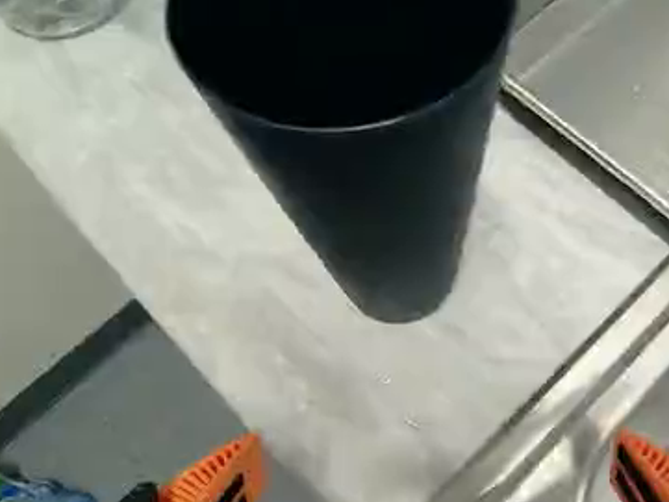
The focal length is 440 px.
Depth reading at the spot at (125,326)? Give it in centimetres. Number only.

128.9

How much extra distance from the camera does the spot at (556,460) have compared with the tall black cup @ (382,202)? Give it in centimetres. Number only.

6.8

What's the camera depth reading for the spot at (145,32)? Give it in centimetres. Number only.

40.2

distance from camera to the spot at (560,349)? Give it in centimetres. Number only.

23.1

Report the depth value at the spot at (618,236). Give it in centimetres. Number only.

25.2

